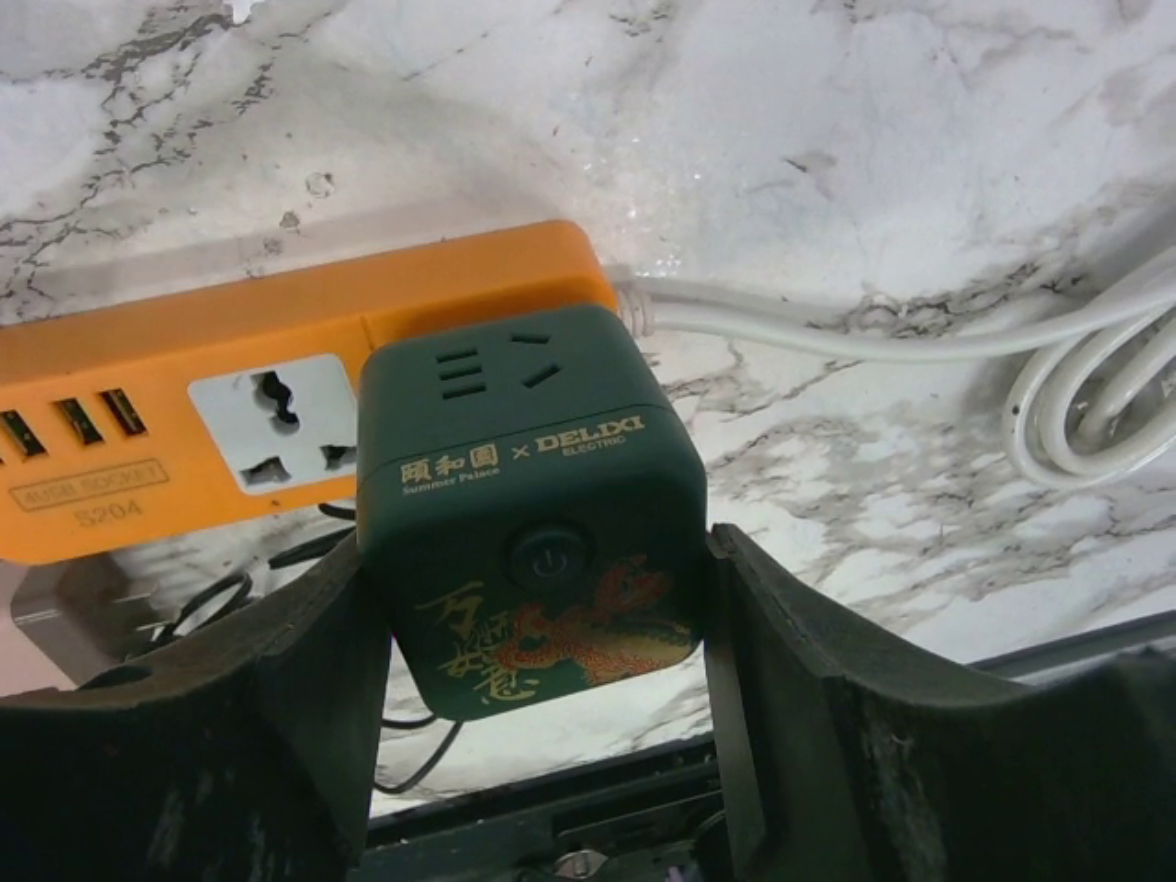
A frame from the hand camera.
Operator: Rotate the picture so its left edge becomes the top. Is the orange power strip at (149, 412) now below or above the dark green socket cube at (533, 478)?
Robot: above
Operator: Which way would you flick the orange power strip at (149, 412), left or right from the camera's view, to shrink its gap to the dark green socket cube at (533, 478)?
Robot: right
